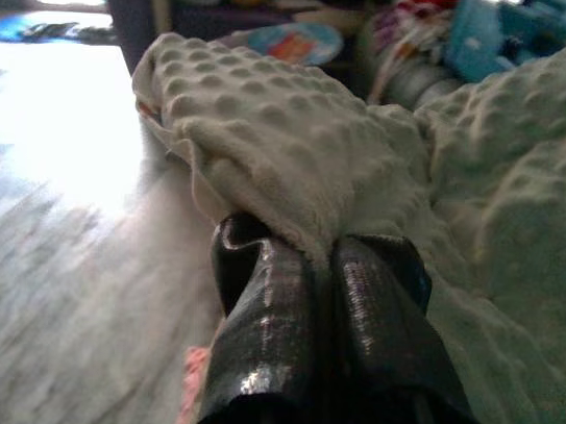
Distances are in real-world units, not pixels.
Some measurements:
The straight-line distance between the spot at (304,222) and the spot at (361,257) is 1.7cm.
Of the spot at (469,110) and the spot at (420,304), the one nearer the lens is the spot at (420,304).
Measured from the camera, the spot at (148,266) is 101.3cm away.
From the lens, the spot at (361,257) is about 7.8cm away.
